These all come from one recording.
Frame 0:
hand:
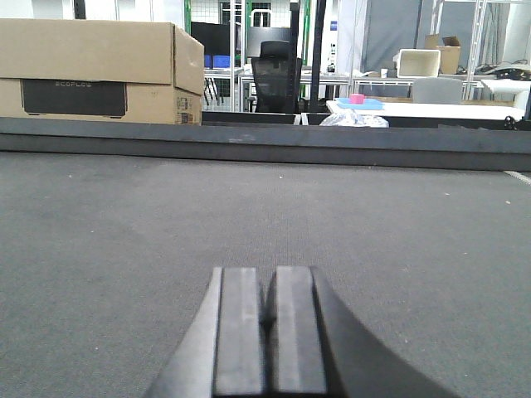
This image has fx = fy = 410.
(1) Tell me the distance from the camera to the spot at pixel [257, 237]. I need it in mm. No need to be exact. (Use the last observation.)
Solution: 559 mm
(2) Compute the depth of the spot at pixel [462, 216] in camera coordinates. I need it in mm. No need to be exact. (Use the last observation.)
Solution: 643 mm
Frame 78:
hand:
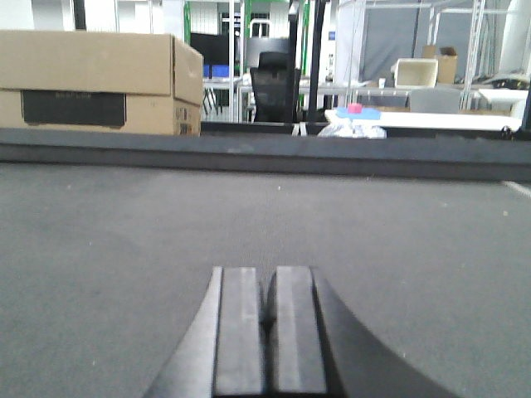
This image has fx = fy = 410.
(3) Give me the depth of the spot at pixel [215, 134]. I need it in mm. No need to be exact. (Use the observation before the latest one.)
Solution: 931 mm
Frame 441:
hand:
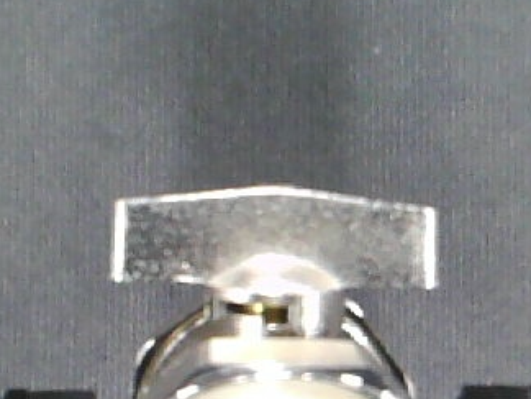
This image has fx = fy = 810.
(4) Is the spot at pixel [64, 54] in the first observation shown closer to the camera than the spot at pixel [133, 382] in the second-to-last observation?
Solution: no
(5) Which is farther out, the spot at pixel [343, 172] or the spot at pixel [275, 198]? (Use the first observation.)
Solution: the spot at pixel [343, 172]
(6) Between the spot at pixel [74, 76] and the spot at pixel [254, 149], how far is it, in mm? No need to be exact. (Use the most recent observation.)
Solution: 66 mm
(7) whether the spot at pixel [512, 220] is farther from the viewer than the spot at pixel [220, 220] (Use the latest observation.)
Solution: yes
